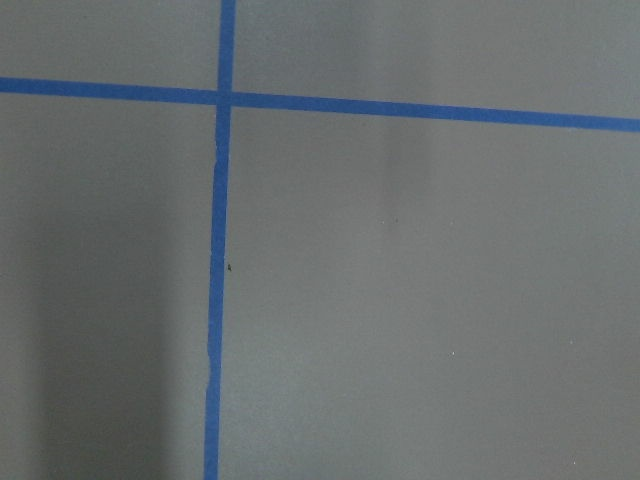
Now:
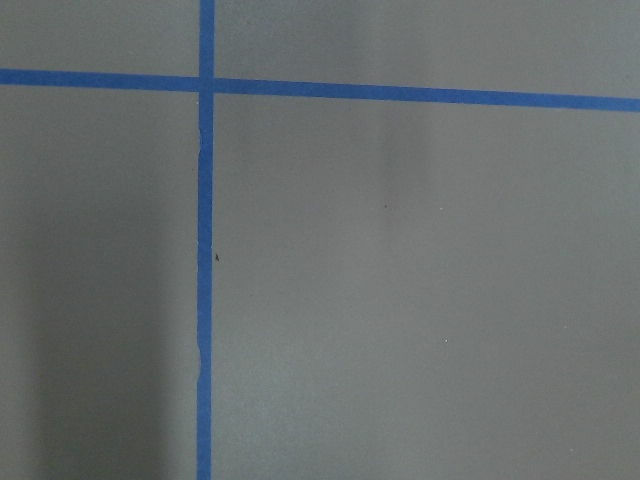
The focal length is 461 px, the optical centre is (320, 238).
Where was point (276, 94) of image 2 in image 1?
[291, 109]
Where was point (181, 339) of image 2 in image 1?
[192, 347]
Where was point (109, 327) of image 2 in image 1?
[121, 334]
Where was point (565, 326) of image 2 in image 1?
[567, 341]
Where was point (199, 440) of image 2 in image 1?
[207, 448]
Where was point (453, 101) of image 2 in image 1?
[463, 120]
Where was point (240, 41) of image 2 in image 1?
[258, 56]
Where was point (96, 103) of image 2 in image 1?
[115, 113]
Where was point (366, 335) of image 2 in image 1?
[373, 347]
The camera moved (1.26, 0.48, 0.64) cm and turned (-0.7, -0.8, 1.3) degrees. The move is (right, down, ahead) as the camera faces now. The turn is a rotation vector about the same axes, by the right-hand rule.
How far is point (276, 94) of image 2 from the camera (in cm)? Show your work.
In image 1: (291, 109)
Lens distortion: small
Corrected for the turn = (291, 109) rotated by (0.7, 0.8, -1.3) degrees = (294, 104)
Disparity in x = 294 − 276 = 18 px
Pixels from centre = 294 − 320 = -26 px
Depth = (focal length × move right − pixels from centre × move ahead) ÷ disparity = (461 × 1.26 − (-26) × 0.64) ÷ 18 = (580.86 − (-16.64)) ÷ 18 = 597.5 ÷ 18 = 33.2 cm
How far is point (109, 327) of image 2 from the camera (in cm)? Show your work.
In image 1: (121, 334)
Lens distortion: small
Corrected for the turn = (121, 334) rotated by (0.7, 0.8, -1.3) degrees = (131, 332)
Disparity in x = 131 − 109 = 22 px
Pixels from centre = 131 − 320 = -189 px
Depth = (focal length × move right − pixels from centre × move ahead) ÷ disparity = (461 × 1.26 − (-189) × 0.64) ÷ 22 = (580.86 − (-120.96)) ÷ 22 = 701.82 ÷ 22 = 31.9 cm
